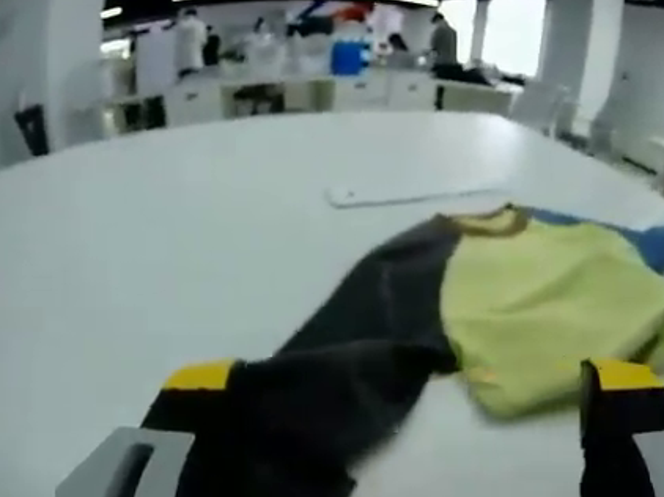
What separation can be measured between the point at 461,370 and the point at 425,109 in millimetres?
2482

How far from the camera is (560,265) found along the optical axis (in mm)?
299

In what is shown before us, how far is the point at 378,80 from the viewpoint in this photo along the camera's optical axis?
2126 millimetres

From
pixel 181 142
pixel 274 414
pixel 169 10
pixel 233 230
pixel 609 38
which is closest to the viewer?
pixel 274 414

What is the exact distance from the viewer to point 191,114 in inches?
76.99

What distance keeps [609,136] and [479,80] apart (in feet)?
5.60

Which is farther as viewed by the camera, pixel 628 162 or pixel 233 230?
pixel 628 162

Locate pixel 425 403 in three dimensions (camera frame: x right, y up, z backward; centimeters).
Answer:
(5.6, -10.3, -19.6)

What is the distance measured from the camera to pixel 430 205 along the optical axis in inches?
17.05

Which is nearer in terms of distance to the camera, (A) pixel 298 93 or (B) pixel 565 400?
(B) pixel 565 400

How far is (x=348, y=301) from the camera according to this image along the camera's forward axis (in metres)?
0.28

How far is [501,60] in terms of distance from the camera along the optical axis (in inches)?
181.63

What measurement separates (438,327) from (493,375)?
0.193 feet

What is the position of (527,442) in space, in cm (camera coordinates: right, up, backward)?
(11.3, -12.7, -15.7)

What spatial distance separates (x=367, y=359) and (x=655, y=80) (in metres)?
5.32

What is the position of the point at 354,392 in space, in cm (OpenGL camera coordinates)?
(1.0, -8.4, -18.4)

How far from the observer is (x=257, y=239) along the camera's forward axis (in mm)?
367

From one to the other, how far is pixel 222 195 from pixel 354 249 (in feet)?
0.75

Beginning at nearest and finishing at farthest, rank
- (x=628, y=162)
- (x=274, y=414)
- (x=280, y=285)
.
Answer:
(x=274, y=414) < (x=280, y=285) < (x=628, y=162)

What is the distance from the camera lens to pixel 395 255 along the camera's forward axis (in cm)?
32.1

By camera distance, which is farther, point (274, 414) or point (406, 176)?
point (406, 176)

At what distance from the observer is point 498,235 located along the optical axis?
355mm

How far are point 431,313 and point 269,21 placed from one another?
684.1 centimetres
